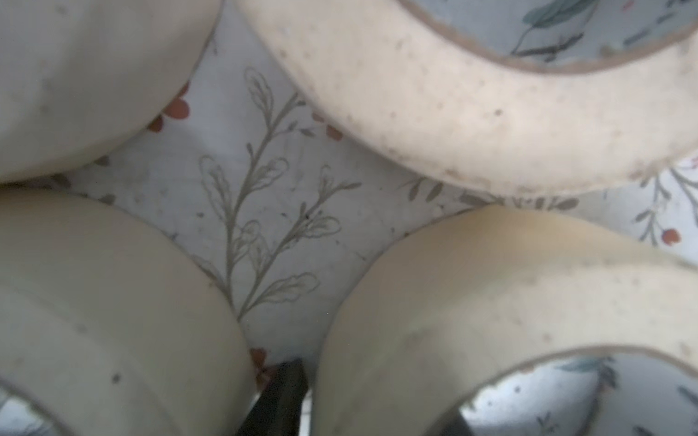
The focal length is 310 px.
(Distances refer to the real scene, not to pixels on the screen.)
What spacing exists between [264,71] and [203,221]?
4.1 cm

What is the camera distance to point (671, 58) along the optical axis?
0.159 ft

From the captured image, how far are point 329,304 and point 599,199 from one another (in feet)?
0.278

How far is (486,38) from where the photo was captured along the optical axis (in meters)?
0.078

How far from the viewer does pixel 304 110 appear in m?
0.080

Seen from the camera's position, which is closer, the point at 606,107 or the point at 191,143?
the point at 606,107

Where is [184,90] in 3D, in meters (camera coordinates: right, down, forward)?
(-0.042, -0.030, 0.077)

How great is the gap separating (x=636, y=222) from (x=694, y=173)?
0.067ft

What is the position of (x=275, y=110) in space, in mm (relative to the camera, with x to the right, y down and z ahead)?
(-19, -26, 79)

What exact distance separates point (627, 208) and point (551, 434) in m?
0.076

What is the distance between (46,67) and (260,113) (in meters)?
0.041

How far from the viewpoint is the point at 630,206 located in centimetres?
9.2

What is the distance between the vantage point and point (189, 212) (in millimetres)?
84

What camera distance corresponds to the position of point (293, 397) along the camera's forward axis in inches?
3.43

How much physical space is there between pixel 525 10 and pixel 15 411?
7.09 inches

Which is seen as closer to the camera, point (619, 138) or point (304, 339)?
point (619, 138)

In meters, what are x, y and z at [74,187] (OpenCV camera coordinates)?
(-0.072, -0.008, 0.081)

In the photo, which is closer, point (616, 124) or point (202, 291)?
point (616, 124)

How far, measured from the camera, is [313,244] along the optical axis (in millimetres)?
89

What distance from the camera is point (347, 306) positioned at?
8.8 cm

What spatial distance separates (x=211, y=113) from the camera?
0.078 meters
